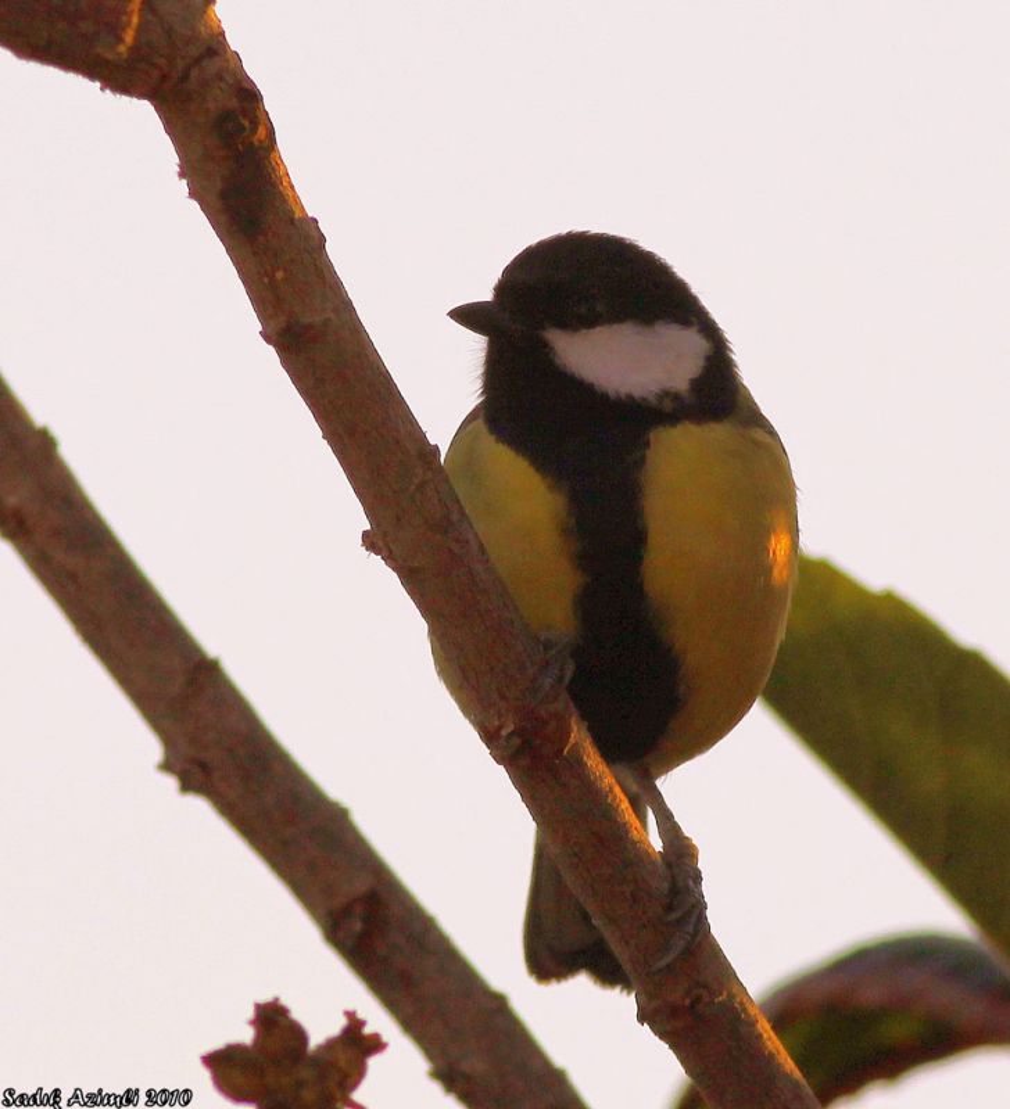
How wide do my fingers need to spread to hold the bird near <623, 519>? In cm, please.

I'd put it at 4.9 cm.

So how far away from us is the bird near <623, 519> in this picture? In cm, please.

Close to 37.4 cm.

